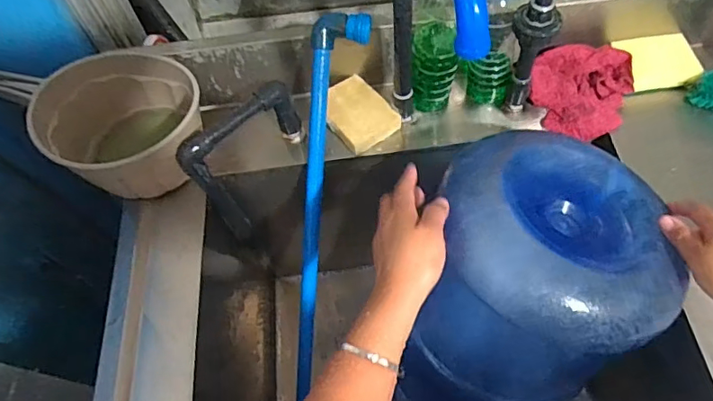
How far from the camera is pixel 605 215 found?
1.626 feet

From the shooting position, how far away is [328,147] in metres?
0.666

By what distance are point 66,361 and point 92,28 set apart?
478 mm

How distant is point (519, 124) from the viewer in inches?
26.89

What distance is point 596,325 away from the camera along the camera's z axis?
0.406 meters

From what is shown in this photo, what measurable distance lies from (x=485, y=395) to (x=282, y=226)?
401 mm

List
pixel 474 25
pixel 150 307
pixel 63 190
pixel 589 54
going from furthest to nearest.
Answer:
pixel 63 190 → pixel 589 54 → pixel 150 307 → pixel 474 25

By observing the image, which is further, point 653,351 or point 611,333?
point 653,351

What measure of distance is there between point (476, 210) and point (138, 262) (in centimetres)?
40.3

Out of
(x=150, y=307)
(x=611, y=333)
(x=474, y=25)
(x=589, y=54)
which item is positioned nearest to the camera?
(x=474, y=25)

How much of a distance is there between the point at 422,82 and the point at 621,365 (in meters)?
0.522

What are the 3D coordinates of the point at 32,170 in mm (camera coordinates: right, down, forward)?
(-446, -41, 727)

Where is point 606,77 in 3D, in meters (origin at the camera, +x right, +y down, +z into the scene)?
(0.327, -0.160, 0.639)

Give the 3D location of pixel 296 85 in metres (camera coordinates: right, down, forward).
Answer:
(-0.084, -0.162, 0.722)

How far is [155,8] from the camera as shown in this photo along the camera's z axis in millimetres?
692

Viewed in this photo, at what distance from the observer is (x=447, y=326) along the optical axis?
1.721ft

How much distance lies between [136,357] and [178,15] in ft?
1.578

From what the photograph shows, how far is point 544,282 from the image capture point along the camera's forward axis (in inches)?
16.28

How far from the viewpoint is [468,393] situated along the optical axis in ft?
1.886

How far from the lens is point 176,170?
61.0 cm

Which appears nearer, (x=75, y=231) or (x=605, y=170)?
(x=605, y=170)

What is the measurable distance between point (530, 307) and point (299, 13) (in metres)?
0.564

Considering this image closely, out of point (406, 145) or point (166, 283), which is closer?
point (166, 283)
